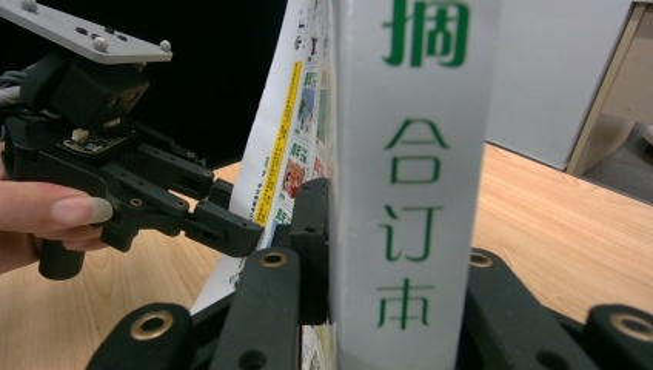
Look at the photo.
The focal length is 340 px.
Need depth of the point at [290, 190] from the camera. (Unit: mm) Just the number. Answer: 180
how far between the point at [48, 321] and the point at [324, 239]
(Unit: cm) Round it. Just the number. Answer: 29
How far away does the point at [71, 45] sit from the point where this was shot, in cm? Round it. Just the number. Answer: 16
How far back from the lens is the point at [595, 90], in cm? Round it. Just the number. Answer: 115
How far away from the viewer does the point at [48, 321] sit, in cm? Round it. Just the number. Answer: 25
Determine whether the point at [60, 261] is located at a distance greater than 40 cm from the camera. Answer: No.
